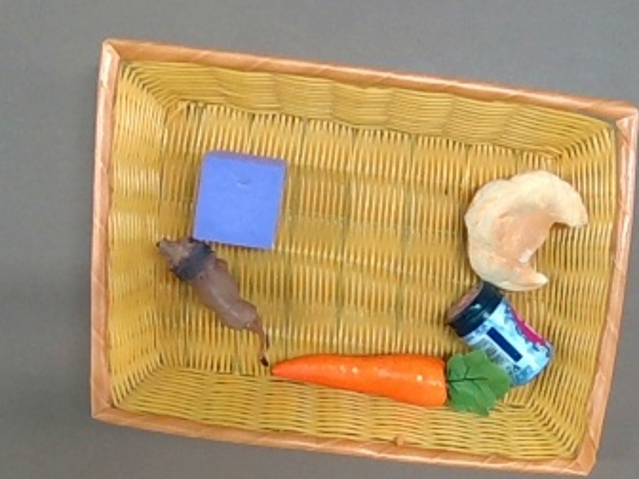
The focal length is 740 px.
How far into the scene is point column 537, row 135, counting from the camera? Approx. 56.3 centimetres
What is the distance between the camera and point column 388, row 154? Approx. 59.1 centimetres
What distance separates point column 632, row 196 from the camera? Approx. 53.3 centimetres
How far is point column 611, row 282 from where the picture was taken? Approx. 54.0 centimetres
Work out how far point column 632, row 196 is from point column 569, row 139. Approx. 6.5 centimetres
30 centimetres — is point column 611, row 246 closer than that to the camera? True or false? False
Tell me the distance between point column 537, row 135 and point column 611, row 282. Approx. 12.5 centimetres
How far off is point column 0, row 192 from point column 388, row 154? Approx. 31.3 centimetres
